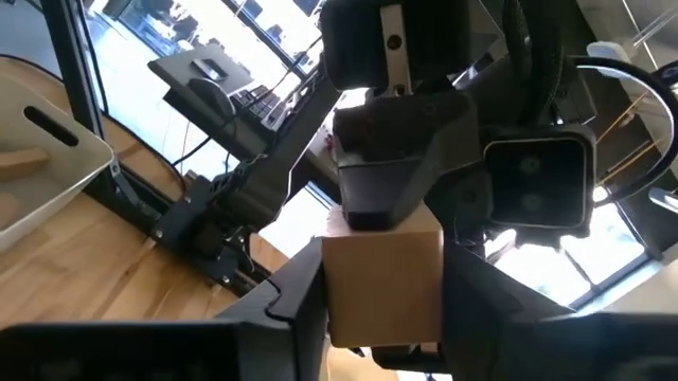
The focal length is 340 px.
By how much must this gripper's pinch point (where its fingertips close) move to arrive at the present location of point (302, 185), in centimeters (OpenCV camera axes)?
(-12.1, -3.1, 76.9)

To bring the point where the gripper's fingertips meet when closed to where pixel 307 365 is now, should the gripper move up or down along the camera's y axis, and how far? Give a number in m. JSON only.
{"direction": "down", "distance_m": 0.019}

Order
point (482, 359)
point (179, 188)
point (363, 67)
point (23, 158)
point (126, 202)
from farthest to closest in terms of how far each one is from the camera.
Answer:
point (179, 188)
point (126, 202)
point (23, 158)
point (363, 67)
point (482, 359)

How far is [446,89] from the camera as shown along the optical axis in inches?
6.54

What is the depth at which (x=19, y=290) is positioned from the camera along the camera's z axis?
298 mm

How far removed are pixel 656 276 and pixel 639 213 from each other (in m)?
0.965

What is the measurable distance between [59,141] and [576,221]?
0.489m

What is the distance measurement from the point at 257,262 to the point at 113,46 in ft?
9.441

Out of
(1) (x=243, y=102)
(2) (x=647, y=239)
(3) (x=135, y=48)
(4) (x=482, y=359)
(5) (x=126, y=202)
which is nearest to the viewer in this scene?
(4) (x=482, y=359)

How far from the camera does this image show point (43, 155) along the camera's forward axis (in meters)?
0.375

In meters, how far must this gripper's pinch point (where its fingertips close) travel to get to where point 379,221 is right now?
0.025

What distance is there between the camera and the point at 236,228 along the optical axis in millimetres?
481

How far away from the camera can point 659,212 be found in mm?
3688

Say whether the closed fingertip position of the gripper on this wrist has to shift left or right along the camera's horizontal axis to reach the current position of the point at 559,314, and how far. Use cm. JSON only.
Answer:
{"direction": "right", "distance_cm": 2.7}

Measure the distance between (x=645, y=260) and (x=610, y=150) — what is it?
199.2 centimetres

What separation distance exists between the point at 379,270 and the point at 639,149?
4061mm

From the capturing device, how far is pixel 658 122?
2937 millimetres

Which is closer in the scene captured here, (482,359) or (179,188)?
(482,359)

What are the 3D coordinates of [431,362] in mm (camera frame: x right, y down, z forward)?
(50, 100, 199)

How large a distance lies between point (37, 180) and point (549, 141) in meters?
0.485

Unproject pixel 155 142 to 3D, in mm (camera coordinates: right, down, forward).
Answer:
(-342, -87, 614)

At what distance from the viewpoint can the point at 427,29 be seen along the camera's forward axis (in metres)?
0.156

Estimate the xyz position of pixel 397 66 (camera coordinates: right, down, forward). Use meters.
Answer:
(0.024, -0.058, 0.161)

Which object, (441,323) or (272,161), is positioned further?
(272,161)

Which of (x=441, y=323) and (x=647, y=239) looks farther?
(x=647, y=239)

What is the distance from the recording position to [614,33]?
95.01 inches

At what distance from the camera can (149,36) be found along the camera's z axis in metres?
2.935
